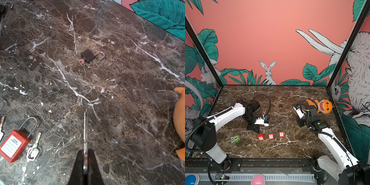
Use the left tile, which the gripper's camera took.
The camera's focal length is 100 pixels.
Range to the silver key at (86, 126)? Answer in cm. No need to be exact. 22 cm, roughly.
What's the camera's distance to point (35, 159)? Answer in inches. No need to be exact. About 8 in.
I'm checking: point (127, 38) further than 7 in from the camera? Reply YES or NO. YES
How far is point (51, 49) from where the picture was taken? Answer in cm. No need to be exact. I'd say 31 cm.
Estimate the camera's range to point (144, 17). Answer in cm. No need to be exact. Point (144, 17) sits about 45 cm away.
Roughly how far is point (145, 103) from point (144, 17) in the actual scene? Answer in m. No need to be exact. About 0.35 m apart.
